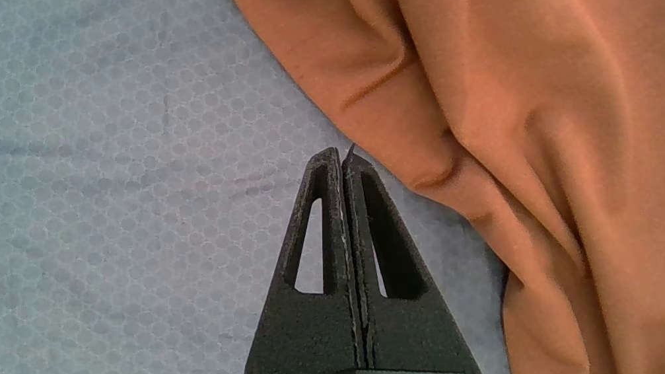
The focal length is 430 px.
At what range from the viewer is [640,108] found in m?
0.23

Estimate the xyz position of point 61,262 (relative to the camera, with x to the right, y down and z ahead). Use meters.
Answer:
(-0.125, 0.035, 0.190)

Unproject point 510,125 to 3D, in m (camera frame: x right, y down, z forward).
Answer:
(0.088, -0.030, 0.220)

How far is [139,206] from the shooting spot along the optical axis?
0.651 ft

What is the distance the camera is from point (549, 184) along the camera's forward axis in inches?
8.86

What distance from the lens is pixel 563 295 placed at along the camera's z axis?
0.753 ft

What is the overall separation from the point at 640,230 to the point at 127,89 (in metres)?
0.27

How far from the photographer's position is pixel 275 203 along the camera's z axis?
0.21m

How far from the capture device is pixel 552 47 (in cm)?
20.7

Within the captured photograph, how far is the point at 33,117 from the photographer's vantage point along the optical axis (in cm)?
18.8

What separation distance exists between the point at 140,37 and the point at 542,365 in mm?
261

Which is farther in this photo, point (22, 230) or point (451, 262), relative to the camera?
point (451, 262)

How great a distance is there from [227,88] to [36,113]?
0.09m

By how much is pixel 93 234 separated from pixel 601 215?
24.8cm

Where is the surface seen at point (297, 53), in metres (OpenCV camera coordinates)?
(-0.017, -0.065, 0.210)

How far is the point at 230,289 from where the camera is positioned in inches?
8.23

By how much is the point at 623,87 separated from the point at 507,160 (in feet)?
0.21

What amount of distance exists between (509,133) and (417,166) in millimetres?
48

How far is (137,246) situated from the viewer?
7.80 inches
